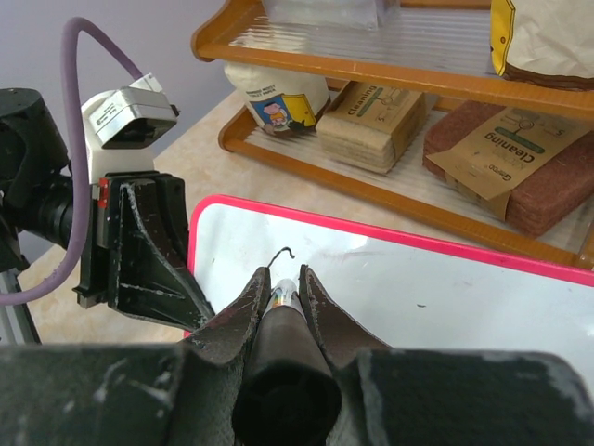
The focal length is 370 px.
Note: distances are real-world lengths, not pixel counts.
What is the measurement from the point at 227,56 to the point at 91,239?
11.89 inches

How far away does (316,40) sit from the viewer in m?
0.419

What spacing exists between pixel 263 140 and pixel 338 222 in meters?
0.396

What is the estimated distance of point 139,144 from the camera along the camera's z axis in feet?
0.873

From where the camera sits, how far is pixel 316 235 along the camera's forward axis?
0.214 metres

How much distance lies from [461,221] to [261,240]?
0.239 m

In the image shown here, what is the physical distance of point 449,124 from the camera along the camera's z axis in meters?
0.385

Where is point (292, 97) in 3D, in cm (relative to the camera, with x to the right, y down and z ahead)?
(-0.5, -17.3, 48.6)

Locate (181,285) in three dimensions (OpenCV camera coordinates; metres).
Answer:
(-0.082, 0.042, 0.258)

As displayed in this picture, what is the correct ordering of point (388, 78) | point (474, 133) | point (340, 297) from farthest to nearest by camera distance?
1. point (474, 133)
2. point (388, 78)
3. point (340, 297)

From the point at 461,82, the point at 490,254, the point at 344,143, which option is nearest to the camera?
the point at 490,254

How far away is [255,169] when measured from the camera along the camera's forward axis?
55.1 cm

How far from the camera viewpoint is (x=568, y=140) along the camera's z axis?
325mm

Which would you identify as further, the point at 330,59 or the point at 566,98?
the point at 330,59

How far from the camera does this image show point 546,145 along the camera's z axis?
13.00 inches

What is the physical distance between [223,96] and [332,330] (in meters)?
0.737

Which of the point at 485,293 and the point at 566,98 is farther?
the point at 566,98

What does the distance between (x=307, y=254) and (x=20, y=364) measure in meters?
0.185

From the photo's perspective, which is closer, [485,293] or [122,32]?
[485,293]

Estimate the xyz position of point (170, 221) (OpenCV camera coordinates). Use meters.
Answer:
(-0.095, -0.003, 0.272)

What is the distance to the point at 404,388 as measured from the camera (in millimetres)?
35

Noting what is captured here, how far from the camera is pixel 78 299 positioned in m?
0.261

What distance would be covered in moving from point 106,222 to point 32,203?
8.1cm
